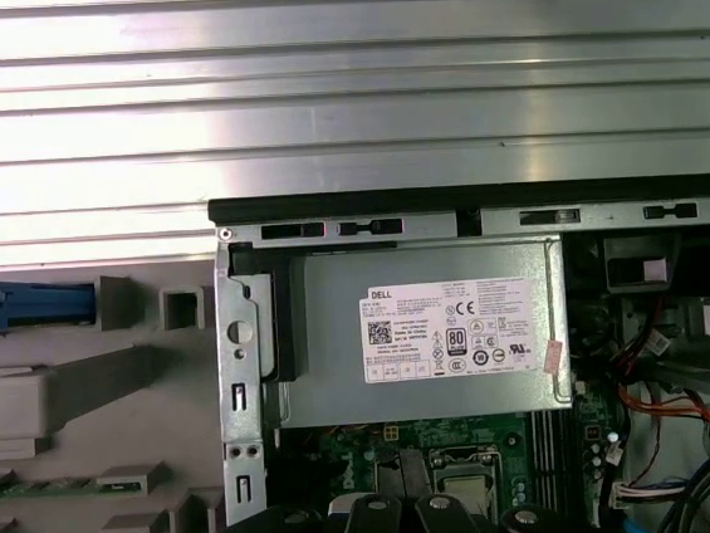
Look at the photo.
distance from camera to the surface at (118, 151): 39 centimetres
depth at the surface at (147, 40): 39 centimetres
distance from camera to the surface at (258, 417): 21 centimetres
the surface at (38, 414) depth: 23 centimetres
